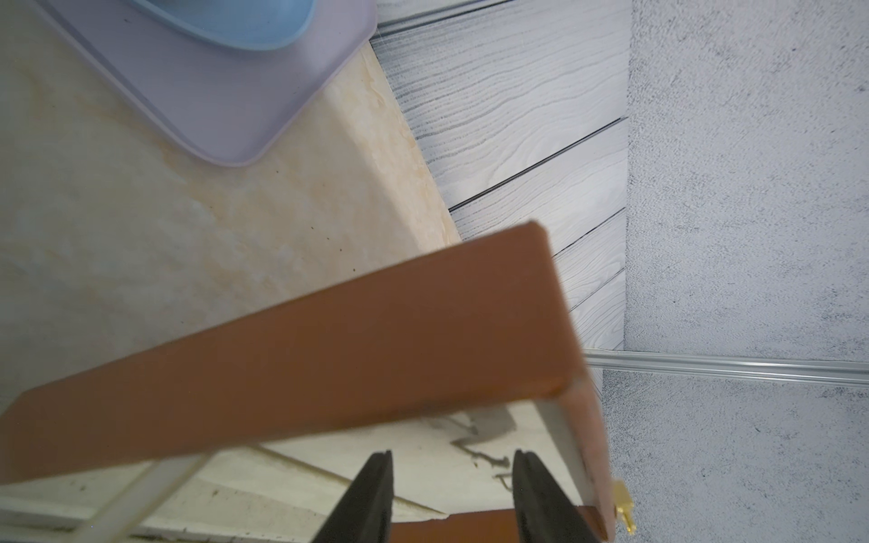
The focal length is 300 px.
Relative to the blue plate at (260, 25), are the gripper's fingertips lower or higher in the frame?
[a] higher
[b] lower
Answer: b
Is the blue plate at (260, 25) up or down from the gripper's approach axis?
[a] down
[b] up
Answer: b
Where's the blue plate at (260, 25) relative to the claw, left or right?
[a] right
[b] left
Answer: b
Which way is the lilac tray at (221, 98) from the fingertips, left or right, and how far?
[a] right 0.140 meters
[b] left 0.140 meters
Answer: b
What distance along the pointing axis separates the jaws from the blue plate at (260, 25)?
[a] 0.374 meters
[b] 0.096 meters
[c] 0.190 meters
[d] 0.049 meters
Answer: c
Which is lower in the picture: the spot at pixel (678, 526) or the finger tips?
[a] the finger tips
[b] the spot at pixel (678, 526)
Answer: b
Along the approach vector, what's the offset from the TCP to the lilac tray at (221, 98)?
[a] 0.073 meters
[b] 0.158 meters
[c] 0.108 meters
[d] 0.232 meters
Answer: b
